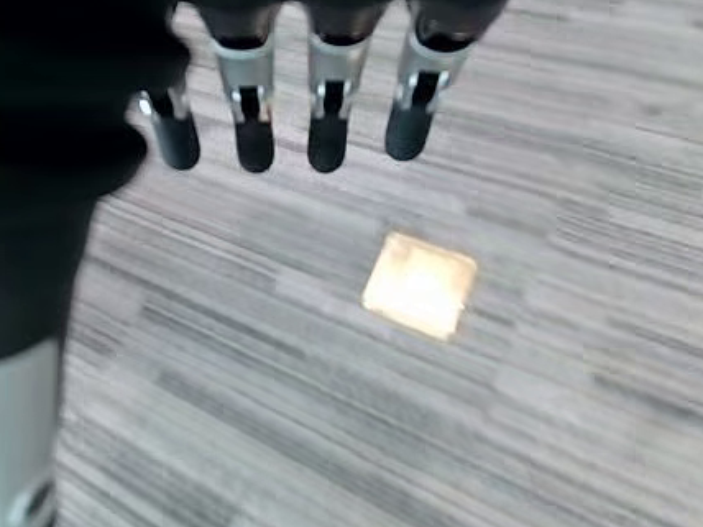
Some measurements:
What's farther from the viewpoint: pixel (493, 161) or pixel (669, 378)? Reply in plain English.
The farther one is pixel (493, 161).
For the log: distance between pixel (442, 486) and pixel (669, 378)? Reply in plain English.
I get 24.1 cm.
Please tell me the depth of pixel (434, 329) as seen from the camera. Reply in plain English.
The camera is 58.6 cm from pixel (434, 329).
Need depth of pixel (675, 419) from the camera. Reply in plain English.
It's roughly 53.0 cm from the lens.
Could you estimate how far pixel (605, 138) is from the camera? Reply in plain English.
62.0 cm.
Guess how far pixel (465, 411) is from the lens. Reply in plain English.
It's 55.9 cm away.
